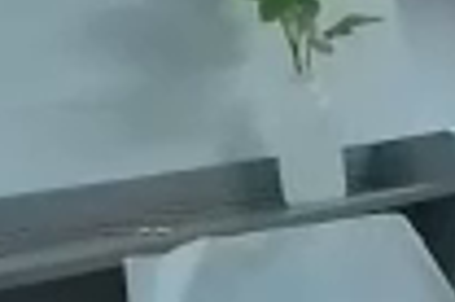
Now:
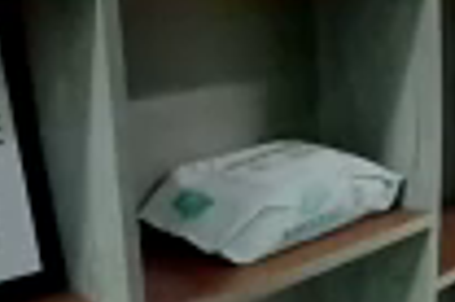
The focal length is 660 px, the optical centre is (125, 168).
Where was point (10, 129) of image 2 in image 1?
out of view
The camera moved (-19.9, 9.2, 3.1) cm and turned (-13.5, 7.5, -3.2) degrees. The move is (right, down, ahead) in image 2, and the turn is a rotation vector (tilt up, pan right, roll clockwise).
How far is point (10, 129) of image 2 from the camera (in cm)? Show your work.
Same point in image 1: out of view, so can't triangulate
Estimated depth ~ 44.7 cm
